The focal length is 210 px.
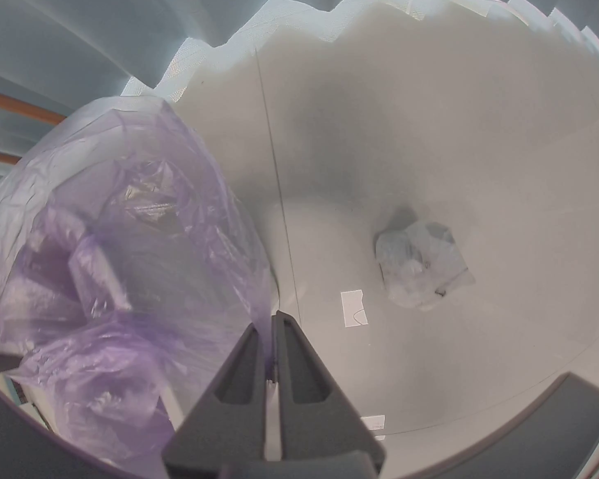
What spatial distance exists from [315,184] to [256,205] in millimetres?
92

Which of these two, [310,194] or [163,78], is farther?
[163,78]

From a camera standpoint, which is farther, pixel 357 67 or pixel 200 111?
pixel 200 111

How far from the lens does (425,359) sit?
0.27 m

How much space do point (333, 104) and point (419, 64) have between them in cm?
16.9

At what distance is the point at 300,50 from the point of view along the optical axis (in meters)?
0.29

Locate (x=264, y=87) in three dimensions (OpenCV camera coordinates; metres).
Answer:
(-0.055, -0.259, 0.304)

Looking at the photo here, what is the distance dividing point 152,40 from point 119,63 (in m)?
0.08

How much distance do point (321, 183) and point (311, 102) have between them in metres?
0.13

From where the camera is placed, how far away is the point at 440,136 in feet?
0.85

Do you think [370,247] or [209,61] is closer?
[370,247]

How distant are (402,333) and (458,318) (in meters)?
0.09

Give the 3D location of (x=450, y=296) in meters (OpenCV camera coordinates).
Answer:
(0.210, 0.082, 0.263)

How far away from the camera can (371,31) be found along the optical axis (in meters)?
0.27

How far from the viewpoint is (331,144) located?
0.944 feet

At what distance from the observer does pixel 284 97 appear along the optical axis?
29.8 cm

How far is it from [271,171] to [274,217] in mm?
70

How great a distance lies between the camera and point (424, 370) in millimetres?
270

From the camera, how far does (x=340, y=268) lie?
0.952 ft

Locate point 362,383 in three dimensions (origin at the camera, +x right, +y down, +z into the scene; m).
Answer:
(0.097, 0.216, 0.286)

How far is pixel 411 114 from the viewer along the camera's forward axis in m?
0.26
